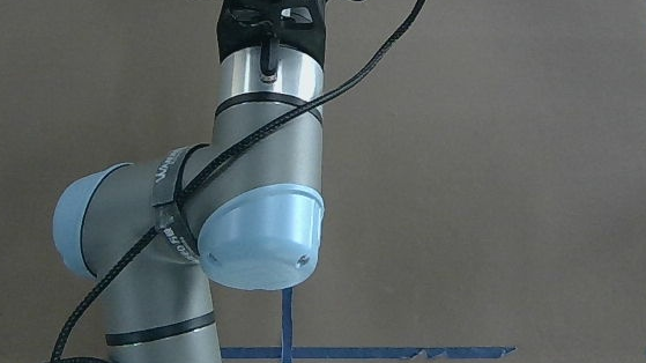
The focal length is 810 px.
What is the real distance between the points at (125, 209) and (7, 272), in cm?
31.0
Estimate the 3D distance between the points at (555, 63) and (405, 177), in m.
0.207
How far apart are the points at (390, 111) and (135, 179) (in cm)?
35.8
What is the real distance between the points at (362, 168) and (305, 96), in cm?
29.3
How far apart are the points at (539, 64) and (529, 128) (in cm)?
7.3
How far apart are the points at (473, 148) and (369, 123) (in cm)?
10.9
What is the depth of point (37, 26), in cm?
87.1
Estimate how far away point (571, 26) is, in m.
0.877
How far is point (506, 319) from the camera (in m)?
0.767
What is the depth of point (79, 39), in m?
0.866
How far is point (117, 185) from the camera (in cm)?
55.3
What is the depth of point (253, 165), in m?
0.504
